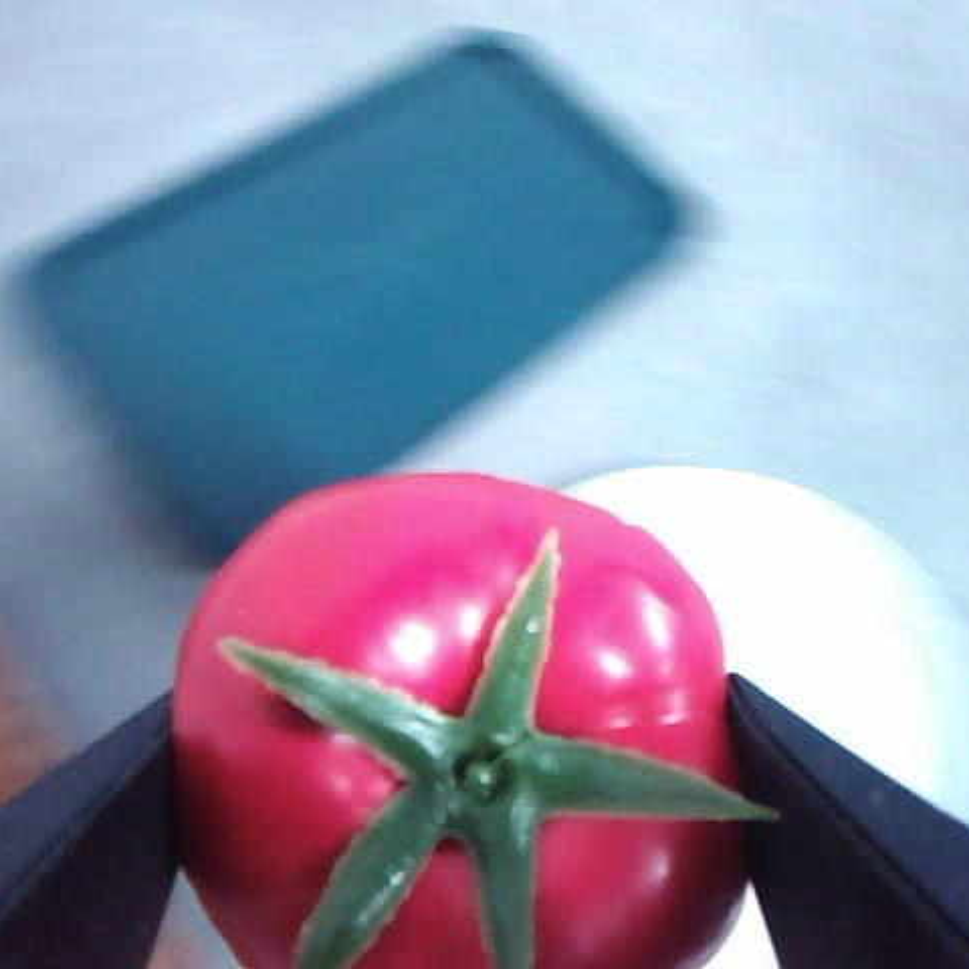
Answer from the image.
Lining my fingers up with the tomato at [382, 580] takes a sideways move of 11 millimetres left.
